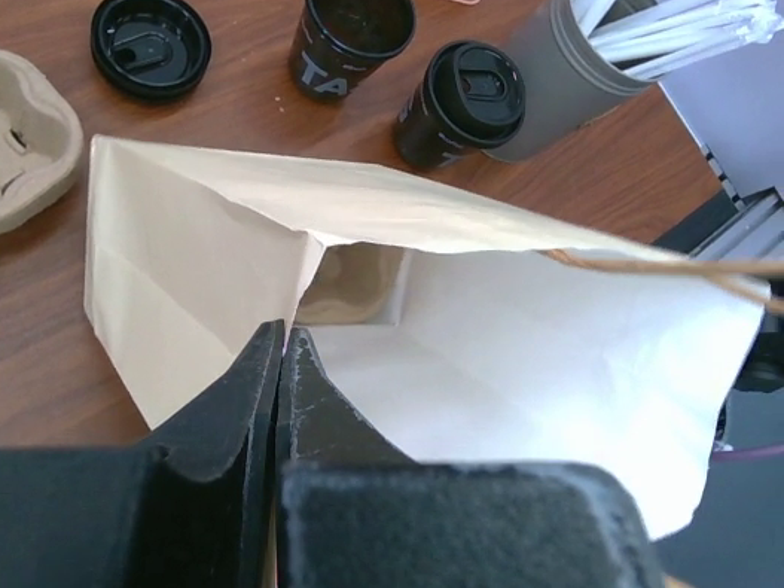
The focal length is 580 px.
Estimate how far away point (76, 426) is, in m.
0.38
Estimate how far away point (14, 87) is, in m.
0.37
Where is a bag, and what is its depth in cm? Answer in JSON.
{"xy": [412, 277], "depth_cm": 39.2}
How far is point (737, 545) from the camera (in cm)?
52.1
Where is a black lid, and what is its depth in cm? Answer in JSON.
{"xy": [150, 43], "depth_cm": 45.2}
